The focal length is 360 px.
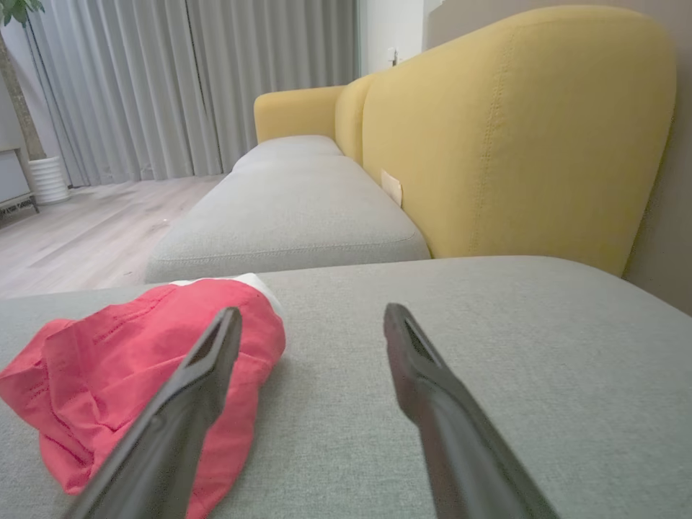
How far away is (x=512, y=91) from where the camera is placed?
0.530m

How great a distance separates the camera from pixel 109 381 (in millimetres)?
193

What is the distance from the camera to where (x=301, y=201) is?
81.5cm

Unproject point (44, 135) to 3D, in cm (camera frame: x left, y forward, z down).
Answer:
(281.1, 307.0, -117.9)

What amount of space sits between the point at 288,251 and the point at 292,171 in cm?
61.2

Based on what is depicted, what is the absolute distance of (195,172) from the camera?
3.619 m

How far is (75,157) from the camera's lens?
3.390 m

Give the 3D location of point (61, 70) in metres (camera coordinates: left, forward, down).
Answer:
(2.638, 3.101, -1.778)

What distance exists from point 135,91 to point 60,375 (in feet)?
12.933

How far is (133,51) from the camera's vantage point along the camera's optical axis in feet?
10.353

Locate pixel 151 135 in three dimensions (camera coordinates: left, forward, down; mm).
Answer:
(1927, 3427, -1234)

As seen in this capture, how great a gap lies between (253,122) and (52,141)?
195.4 cm

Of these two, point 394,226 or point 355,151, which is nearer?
point 394,226

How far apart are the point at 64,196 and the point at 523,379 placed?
3689 millimetres

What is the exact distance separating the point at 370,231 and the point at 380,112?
26.67 inches

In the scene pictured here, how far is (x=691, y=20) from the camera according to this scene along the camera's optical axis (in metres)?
0.546

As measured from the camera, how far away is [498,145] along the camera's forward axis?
1.819 ft

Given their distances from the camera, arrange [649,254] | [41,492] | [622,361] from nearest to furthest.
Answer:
1. [41,492]
2. [622,361]
3. [649,254]

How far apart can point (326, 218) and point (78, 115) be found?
12.597 ft

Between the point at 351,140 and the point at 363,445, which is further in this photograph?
the point at 351,140

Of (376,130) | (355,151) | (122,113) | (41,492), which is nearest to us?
(41,492)

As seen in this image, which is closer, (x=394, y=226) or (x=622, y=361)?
(x=622, y=361)

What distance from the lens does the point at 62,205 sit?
270.7 centimetres
